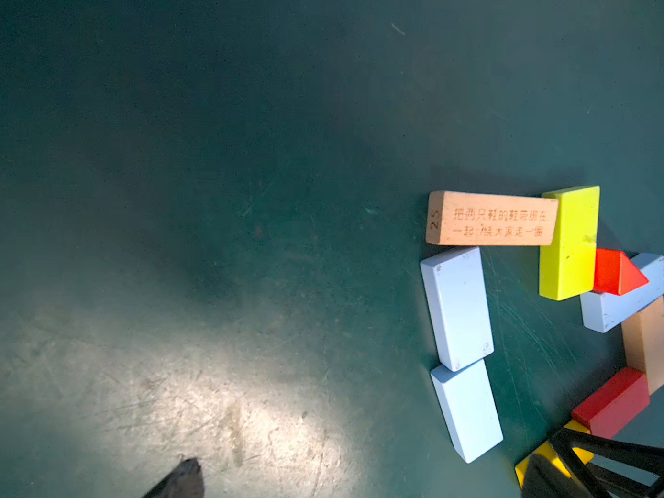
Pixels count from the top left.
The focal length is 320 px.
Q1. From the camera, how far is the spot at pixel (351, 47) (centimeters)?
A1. Looks like 14.4 centimeters.

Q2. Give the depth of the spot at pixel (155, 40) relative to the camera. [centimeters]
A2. I'd estimate 12.9 centimeters.

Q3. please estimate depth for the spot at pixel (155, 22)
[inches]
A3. 5.1 inches or so.

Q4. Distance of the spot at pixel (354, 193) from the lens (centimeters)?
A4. Somewhere near 15.5 centimeters.

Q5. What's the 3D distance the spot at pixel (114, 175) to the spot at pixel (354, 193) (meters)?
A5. I'd say 0.096 meters.

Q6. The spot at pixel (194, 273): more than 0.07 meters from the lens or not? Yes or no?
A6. yes

